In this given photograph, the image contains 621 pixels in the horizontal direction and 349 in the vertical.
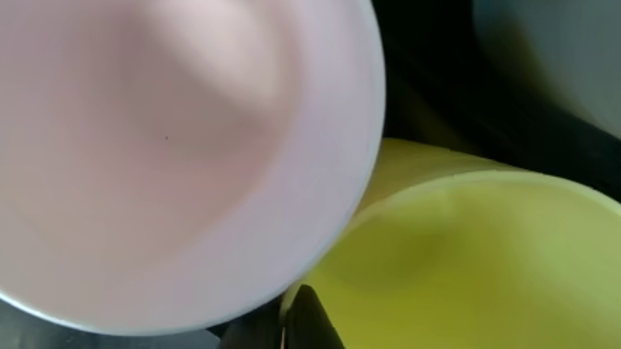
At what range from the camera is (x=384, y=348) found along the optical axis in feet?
0.481

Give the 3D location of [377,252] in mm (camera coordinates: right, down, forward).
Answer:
(23, 27, 168)

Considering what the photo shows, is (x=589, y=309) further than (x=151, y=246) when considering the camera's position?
Yes

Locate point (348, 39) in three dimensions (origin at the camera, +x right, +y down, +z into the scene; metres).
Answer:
(0.005, -0.020, 0.069)

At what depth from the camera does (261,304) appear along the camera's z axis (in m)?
0.078

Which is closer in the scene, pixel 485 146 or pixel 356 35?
pixel 356 35

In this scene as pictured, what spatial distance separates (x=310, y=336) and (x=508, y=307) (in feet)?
0.267

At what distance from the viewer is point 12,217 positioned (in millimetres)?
76

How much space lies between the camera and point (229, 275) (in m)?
0.078

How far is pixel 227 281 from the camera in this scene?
7.7 centimetres

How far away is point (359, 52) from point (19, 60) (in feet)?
0.206

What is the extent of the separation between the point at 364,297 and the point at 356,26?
0.115 metres

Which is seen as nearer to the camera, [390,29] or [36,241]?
[36,241]

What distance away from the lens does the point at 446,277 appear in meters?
0.159

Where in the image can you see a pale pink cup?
[122,113]

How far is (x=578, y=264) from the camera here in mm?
119

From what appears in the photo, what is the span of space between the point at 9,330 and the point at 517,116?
20.0cm

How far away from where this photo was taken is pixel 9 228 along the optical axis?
0.247 feet
